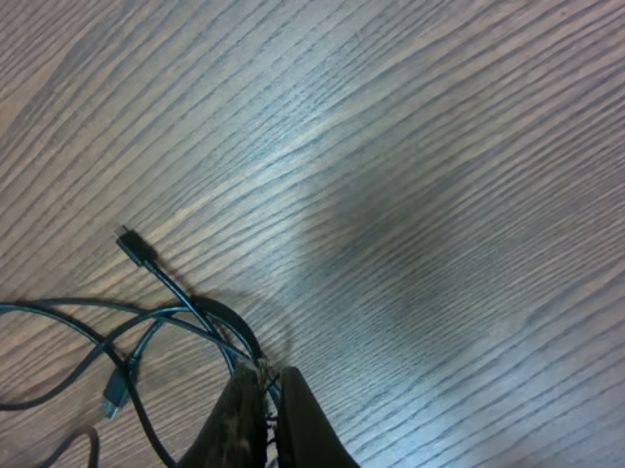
Find the distance between the spot at pixel <104, 148> and the camera. Measure in centimeters.
25.1 cm
The spot at pixel <280, 362> is how far from the spot at pixel <297, 155> (centimeters)?
12.9 cm
The spot at pixel <457, 225> is less than 50 cm from camera, true?
Yes
Tell me the distance from the viewpoint to the spot at pixel <597, 284>. Measure in centimeters.
24.7 cm
i need the depth for the spot at pixel <280, 362>
Measure in centimeters.
26.7 cm
Compute the depth of the spot at pixel <297, 155> in camera coordinates. Measure in centimeters.
24.5 cm
From the viewpoint of this shot, is the spot at pixel <21, 78> under 10 cm away?
No
Could you estimate how far the spot at pixel <457, 68> is from the camera (centimeters)?
23.3 cm
